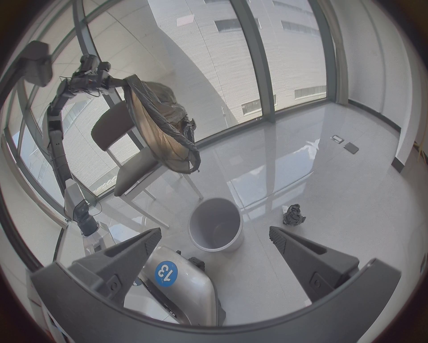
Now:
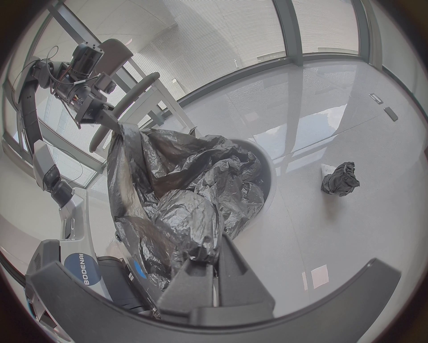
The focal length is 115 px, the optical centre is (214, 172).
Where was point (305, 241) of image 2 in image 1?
[272, 257]
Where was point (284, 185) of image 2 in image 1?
[255, 221]
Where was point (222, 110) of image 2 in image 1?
[211, 165]
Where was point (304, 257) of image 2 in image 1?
[274, 268]
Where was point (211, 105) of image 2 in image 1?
[203, 159]
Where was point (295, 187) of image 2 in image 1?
[262, 222]
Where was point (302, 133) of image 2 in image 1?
[268, 183]
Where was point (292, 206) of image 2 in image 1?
[261, 234]
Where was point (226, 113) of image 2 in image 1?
[215, 167]
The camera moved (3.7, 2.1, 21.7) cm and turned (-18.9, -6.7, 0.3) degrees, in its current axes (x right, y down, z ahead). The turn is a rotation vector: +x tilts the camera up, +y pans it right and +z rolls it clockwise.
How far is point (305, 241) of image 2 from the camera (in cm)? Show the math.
Match in image 1: (272, 257)
Lens distortion: too large to triangulate
Estimated depth: about 26.4 cm
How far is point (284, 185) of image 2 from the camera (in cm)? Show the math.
Match in image 1: (255, 221)
Lens distortion: too large to triangulate
Estimated depth: about 37.2 cm
